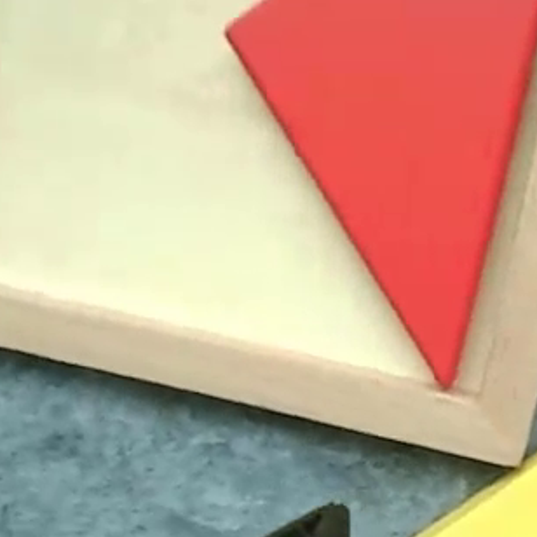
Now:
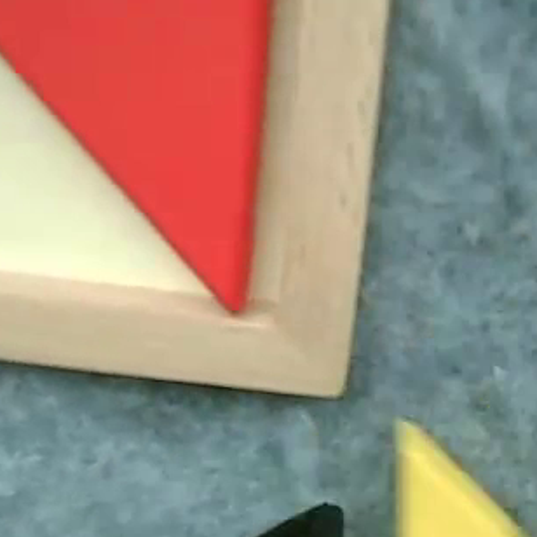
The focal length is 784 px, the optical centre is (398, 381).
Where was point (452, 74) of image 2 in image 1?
out of view
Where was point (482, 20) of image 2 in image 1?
out of view
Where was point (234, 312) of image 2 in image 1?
[445, 388]
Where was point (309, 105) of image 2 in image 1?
[525, 240]
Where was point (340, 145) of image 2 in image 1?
out of view
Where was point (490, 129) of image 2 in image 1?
out of view
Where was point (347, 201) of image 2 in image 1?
out of view
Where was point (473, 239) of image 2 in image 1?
out of view
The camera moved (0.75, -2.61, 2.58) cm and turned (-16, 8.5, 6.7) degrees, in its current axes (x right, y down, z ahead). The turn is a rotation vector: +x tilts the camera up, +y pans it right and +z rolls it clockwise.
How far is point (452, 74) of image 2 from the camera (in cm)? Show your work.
Match in image 1: out of view, so can't triangulate
Estimated depth ≈ 9.6 cm
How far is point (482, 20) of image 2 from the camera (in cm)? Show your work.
Match in image 1: out of view, so can't triangulate
Estimated depth ≈ 9.4 cm
